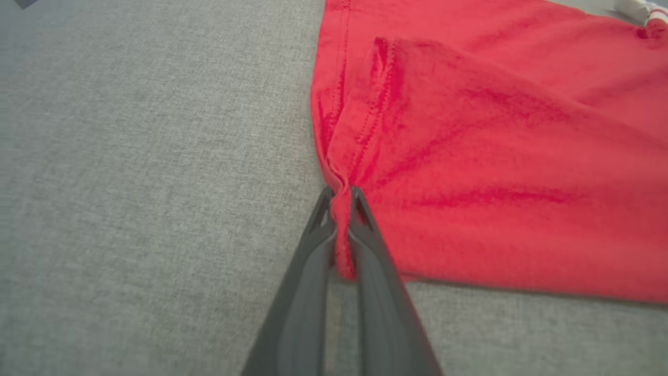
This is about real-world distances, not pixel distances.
Euclidean point 217,25–point 202,283: 15.9 cm
direct distance point 603,102–point 268,185: 17.9 cm
deeper object, point 202,283 vs point 603,102: Point 603,102
point 268,185 vs point 467,14 nearer: Point 268,185
extra depth of point 217,25 over point 457,101: 4.4 cm
point 467,14 distance from point 457,101: 9.9 cm
